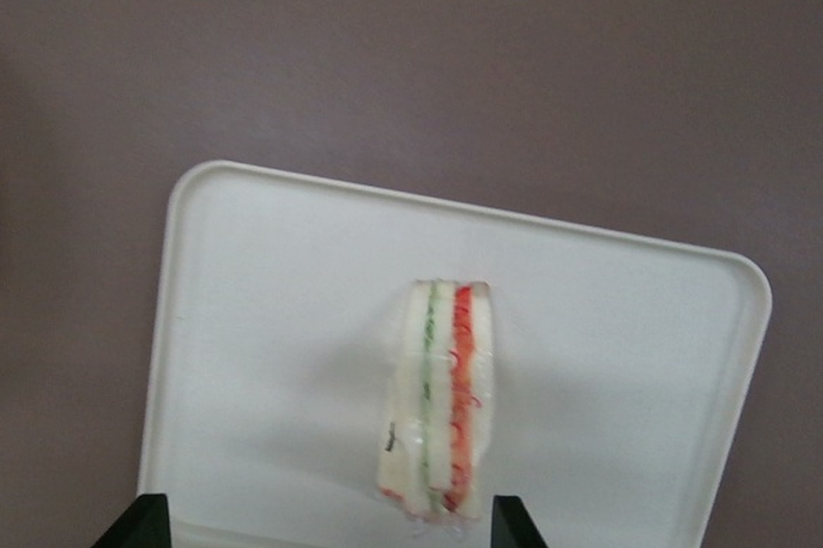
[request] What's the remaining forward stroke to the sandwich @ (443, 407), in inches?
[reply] 5.2 in.
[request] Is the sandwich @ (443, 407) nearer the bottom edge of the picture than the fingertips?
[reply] No.
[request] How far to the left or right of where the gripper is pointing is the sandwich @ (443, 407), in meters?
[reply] 0.049 m right.
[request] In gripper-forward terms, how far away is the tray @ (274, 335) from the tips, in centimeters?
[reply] 19.8 cm.
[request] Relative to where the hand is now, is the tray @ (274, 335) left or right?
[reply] Left.
